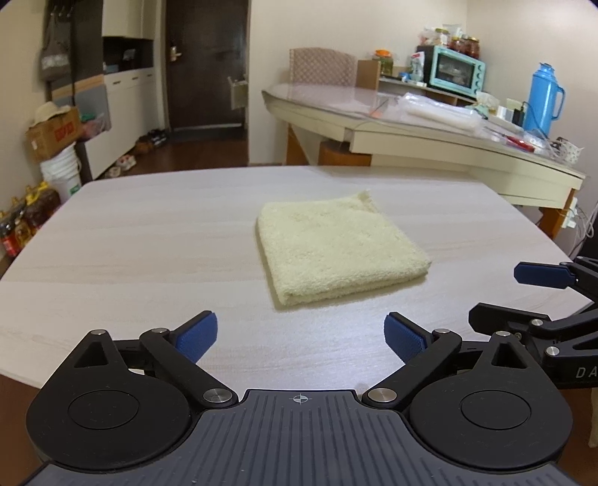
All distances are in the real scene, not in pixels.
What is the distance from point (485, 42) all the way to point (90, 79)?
298.2cm

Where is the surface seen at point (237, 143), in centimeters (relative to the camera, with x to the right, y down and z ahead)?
(-61.2, -102.6, 262.3)

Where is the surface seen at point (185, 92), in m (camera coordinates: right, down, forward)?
(-1.363, -1.841, 2.782)

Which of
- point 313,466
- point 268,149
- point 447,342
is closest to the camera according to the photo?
point 313,466

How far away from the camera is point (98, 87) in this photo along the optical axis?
152.3 centimetres

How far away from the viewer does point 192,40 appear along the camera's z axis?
2414mm

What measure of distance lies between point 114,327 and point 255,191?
0.256 m

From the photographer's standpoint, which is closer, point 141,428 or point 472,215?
point 141,428

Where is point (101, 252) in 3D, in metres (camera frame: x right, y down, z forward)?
(-0.218, 0.007, 0.253)

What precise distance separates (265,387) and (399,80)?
6.305 ft

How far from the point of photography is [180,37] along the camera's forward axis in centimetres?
236.7

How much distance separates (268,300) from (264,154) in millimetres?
1908

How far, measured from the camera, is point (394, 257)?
24.8 cm

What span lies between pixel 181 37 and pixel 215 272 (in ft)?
11.505

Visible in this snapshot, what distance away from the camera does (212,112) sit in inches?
116.47

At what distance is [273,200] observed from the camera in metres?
0.358

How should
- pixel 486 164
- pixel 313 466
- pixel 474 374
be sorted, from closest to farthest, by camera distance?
pixel 313 466, pixel 474 374, pixel 486 164

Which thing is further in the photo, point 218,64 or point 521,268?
point 218,64

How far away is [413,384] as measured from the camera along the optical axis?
2.42 inches

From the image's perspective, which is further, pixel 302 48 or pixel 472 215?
pixel 302 48

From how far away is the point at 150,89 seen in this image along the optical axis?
2450mm

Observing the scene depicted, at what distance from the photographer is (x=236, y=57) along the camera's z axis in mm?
2608

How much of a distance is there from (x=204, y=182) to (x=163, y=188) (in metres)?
0.064
